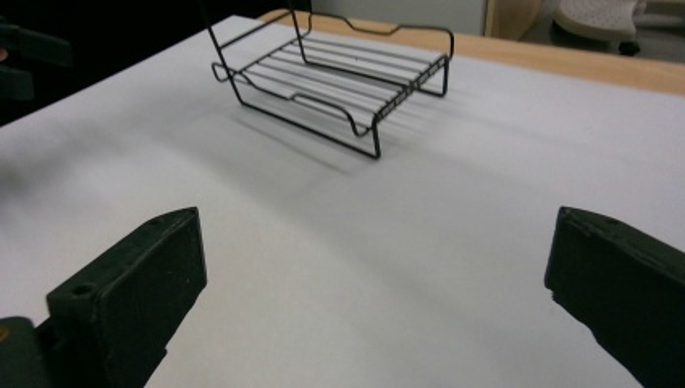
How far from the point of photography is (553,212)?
226 millimetres

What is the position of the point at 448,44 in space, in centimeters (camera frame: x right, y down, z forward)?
(13.8, -19.3, 45.2)

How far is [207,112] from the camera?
40.0cm

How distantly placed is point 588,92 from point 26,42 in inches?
20.54

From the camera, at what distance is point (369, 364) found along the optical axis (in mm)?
180

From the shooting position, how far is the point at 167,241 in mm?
74

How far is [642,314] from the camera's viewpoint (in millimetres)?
68

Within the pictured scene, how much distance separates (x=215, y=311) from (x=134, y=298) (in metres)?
0.168

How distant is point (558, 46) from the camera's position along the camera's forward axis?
5.008 feet

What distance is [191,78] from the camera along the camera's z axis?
477 mm

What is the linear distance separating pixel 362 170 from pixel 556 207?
0.139m

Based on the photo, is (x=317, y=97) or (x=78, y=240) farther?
(x=317, y=97)

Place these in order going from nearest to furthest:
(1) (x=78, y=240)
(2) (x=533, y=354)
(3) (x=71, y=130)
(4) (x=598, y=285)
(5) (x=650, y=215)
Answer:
(4) (x=598, y=285) → (2) (x=533, y=354) → (5) (x=650, y=215) → (1) (x=78, y=240) → (3) (x=71, y=130)

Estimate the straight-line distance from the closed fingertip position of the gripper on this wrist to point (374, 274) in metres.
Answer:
0.113

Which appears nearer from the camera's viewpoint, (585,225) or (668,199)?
(585,225)

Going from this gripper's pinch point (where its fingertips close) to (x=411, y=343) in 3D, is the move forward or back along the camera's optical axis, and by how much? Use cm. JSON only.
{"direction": "forward", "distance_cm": 7.1}

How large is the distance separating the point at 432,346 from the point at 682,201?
7.22 inches

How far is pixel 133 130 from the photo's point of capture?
40.2cm

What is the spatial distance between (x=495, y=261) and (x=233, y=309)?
161mm

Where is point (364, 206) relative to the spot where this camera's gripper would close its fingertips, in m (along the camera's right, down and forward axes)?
(0.008, 0.003, 0.145)

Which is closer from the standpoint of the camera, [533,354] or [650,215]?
[533,354]

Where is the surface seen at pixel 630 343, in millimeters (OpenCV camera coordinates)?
(58, 30, 70)

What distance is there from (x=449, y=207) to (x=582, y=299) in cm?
16.3

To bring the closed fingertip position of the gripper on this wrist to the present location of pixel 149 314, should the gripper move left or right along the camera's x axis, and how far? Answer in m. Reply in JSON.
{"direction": "left", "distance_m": 0.046}

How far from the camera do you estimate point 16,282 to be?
0.262 meters

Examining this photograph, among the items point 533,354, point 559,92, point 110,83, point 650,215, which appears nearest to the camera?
point 533,354

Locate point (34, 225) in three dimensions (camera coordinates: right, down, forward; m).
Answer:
(-0.270, 0.028, 0.306)
